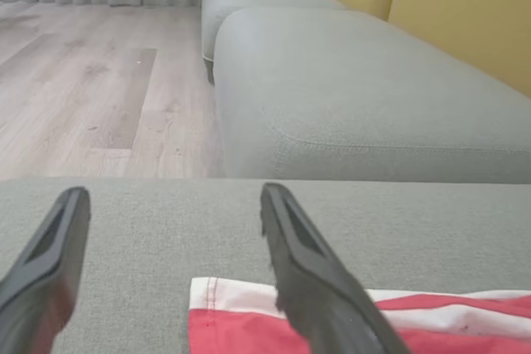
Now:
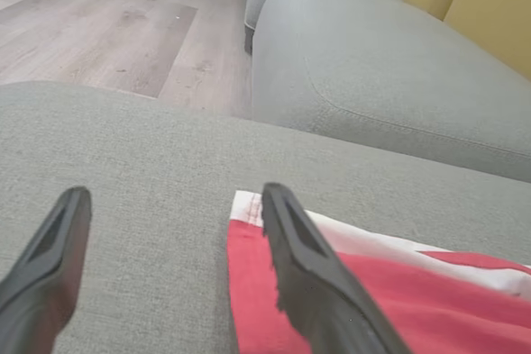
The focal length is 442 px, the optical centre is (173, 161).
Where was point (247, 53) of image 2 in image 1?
[211, 85]
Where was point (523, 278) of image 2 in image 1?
[466, 311]
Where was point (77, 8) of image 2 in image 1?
[40, 73]
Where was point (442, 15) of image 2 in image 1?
[385, 16]
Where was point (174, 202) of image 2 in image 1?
[140, 297]
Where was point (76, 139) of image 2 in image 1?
hidden
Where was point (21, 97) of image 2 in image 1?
out of view
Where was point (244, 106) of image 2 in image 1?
[217, 139]
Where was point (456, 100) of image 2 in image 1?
[406, 108]
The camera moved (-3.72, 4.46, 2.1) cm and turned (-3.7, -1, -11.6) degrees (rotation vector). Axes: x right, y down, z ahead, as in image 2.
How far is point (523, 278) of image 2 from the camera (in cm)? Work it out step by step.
In image 1: (466, 311)
Lens distortion: too large to triangulate
Estimated depth ≈ 24.7 cm
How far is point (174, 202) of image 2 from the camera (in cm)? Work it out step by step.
In image 1: (140, 297)
Lens distortion: small
Without the rotation = (140, 297) rotated by (3.7, 1, 11.6) degrees = (125, 258)
Parallax in y = 258 − 202 = 56 px
Pixels from centre = 258 − 161 = 97 px
Depth = (focal length × move down − pixels from centre × move ahead) / parallax = (442 × 4.46 − 97 × 2.1) / 56 = (1971.32 − 203.7) / 56 = 1767.62 / 56 = 31.6 cm
